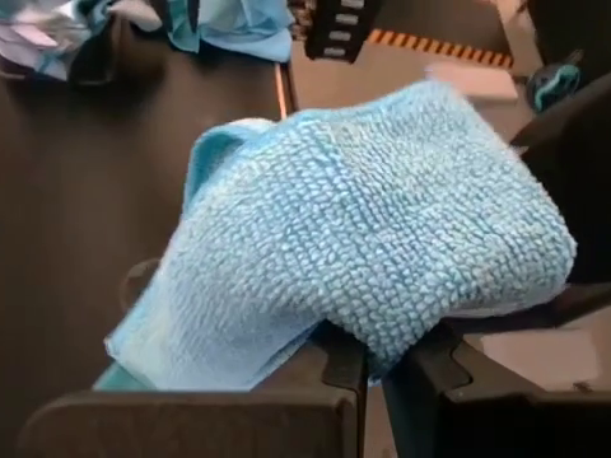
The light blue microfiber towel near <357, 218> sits 8.6 centimeters from the camera.
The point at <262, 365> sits 9.8 centimeters from the camera.
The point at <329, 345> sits 7.2 centimeters from the camera.
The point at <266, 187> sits 9.4 centimeters from the camera.
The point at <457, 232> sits 8.5 centimeters from the camera.
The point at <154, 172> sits 54.6 centimeters from the camera.
